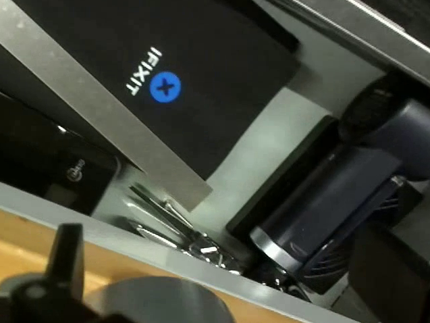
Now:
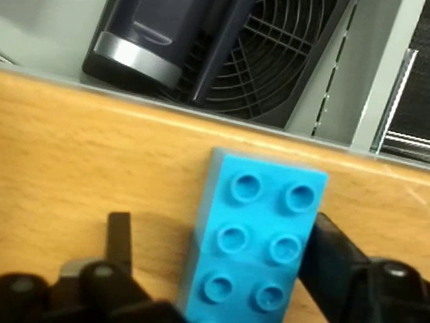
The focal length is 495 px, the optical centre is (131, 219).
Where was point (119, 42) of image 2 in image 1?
[270, 243]
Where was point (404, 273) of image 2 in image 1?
on the gripper
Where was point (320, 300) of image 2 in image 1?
on the gripper
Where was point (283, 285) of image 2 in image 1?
out of view
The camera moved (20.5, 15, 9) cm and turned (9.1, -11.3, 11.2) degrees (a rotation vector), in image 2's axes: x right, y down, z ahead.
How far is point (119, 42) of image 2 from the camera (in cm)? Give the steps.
Match in image 1: (270, 243)
Lens distortion: small
Without the rotation = (270, 243) rotated by (-9.1, 11.3, -11.2) degrees = (397, 287)
Disparity in x = 397 - 119 = 278 px
Pixels from centre = 397 - 131 = 266 px
Depth = (focal length × move right - pixels from centre × move ahead) / disparity = (495 × 20.5 - 266 × 9) / 278 = (10147.5 - 2394) / 278 = 7753.5 / 278 = 27.9 cm
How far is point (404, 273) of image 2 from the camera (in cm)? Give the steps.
Match in image 1: it moves with the camera, so can't triangulate
Depth by eye ≈ 12.3 cm
